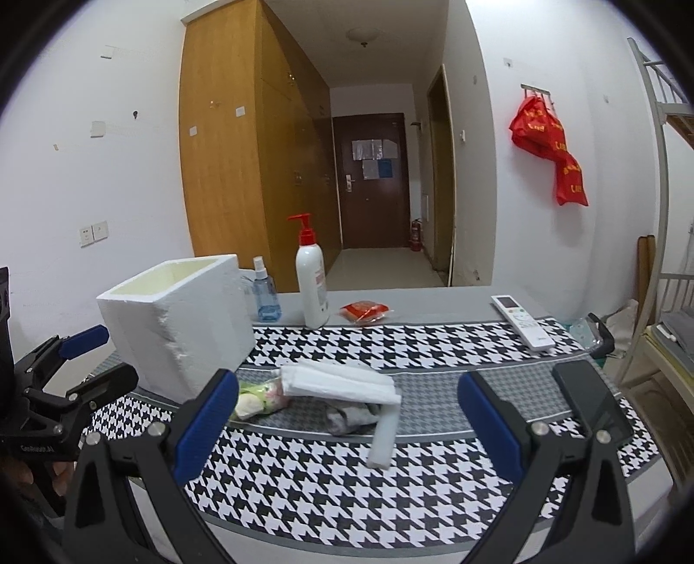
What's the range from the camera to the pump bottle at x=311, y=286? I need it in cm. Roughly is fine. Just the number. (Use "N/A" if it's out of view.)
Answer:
44
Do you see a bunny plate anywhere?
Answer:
no
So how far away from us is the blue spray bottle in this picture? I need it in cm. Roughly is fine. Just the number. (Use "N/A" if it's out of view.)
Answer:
50
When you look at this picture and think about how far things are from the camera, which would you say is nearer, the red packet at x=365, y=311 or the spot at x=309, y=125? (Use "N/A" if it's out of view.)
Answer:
red packet at x=365, y=311
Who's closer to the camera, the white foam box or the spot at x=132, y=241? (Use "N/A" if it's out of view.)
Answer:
white foam box
